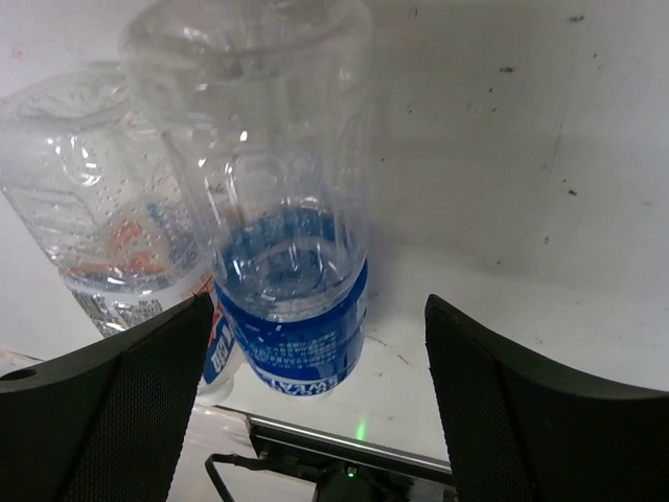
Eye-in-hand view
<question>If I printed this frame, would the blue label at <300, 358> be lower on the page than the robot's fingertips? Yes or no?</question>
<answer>Yes.</answer>
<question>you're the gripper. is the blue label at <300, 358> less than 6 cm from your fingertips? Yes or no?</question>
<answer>Yes.</answer>
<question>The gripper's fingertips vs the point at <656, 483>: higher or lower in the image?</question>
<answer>Higher.</answer>
